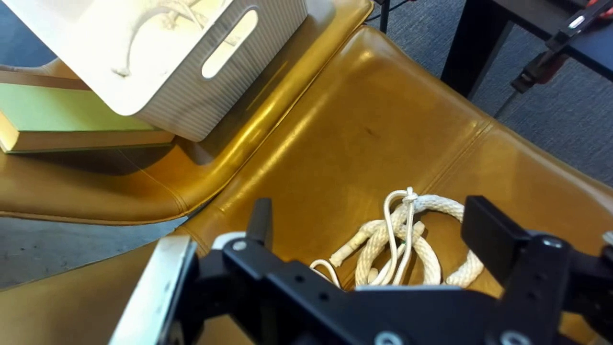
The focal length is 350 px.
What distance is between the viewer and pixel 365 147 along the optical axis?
486 mm

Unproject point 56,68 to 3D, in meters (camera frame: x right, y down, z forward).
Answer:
(-0.383, -0.160, 0.541)

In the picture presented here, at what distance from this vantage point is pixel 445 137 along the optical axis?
0.470 m

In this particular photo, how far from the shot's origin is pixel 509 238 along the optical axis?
0.122m

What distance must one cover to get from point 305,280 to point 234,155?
436 mm

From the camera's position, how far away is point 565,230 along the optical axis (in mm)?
412

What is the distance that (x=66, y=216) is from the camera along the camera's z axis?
34.8cm

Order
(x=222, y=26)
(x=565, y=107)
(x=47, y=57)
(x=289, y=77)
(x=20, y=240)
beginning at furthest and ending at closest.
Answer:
1. (x=47, y=57)
2. (x=565, y=107)
3. (x=20, y=240)
4. (x=289, y=77)
5. (x=222, y=26)

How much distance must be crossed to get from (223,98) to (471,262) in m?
0.382

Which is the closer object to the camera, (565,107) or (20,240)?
(20,240)

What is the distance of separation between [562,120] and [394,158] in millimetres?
954

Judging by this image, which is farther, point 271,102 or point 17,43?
point 17,43

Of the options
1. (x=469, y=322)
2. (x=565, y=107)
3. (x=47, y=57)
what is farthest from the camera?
(x=47, y=57)

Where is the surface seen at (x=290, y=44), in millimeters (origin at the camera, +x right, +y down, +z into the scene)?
(-23, -194, 531)

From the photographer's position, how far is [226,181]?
50.9cm

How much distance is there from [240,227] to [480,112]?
0.363m

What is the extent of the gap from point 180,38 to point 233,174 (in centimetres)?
25.6

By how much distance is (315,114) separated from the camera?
507mm

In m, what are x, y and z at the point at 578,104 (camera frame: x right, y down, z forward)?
(0.864, -0.216, 1.115)

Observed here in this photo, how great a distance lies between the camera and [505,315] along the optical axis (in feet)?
0.246

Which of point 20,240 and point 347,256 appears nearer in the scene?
point 347,256

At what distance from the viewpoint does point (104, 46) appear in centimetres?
61.0

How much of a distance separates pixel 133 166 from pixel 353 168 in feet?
1.058
